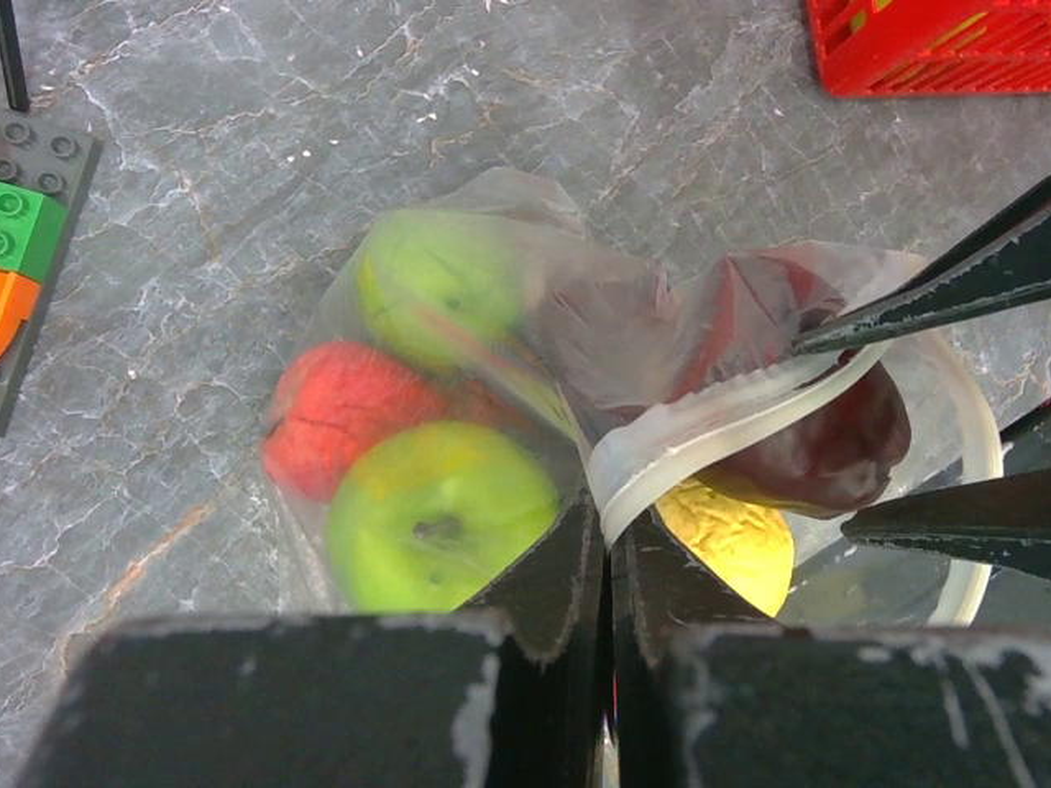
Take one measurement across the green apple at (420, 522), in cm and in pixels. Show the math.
Actual size: about 7.2 cm
Edge pixels: (342, 590), (513, 443)
Size in the image = sqrt((513 - 342)^2 + (590 - 443)^2) = 225 px
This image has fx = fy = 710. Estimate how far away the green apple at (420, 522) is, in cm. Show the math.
Distance = focal length * actual size / size in the image = 710 * 7.2 / 225 = 22.7 cm
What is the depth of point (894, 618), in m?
0.39
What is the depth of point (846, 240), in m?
0.40
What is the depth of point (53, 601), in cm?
28.3
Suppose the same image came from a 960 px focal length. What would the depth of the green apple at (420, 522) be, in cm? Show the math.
Distance = focal length * actual size / size in the image = 960 * 7.2 / 225 = 30.7 cm
